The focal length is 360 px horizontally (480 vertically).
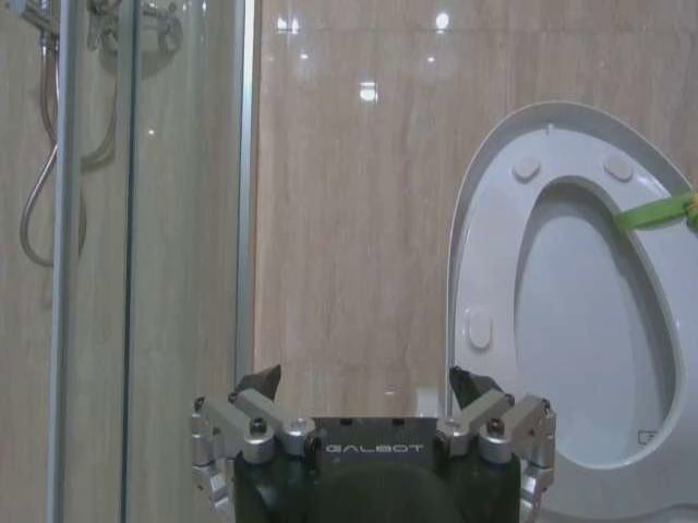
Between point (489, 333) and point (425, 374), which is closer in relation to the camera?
point (489, 333)

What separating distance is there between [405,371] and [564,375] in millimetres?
319

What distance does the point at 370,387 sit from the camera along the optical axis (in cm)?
75.6

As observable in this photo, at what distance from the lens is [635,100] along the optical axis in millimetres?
762

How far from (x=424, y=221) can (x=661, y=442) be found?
1.581 feet

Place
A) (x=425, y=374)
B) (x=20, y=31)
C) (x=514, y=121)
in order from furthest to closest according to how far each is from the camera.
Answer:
1. (x=20, y=31)
2. (x=425, y=374)
3. (x=514, y=121)

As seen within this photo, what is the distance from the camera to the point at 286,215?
805mm

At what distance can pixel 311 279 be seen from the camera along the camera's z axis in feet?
2.587

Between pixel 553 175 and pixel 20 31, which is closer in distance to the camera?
pixel 553 175

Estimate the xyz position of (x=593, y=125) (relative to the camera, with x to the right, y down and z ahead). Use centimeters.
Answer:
(38.8, -16.8, 55.3)

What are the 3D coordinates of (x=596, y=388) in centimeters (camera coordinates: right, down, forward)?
(35.0, 12.9, 49.5)

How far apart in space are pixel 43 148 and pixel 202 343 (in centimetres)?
63.1

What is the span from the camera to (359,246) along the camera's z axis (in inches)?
31.02

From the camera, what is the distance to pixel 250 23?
2.645 feet

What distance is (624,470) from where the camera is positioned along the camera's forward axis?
400 mm

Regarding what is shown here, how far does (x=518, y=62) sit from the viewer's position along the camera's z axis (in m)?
0.795

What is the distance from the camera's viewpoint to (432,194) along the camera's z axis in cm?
78.9

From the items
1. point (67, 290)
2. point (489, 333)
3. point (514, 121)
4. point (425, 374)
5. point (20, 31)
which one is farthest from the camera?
point (20, 31)

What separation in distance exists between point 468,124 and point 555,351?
0.440m

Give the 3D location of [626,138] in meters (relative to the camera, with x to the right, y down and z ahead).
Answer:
(0.429, -0.148, 0.539)

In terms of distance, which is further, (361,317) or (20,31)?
(20,31)

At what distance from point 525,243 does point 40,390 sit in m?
1.113

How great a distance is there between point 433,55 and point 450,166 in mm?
202
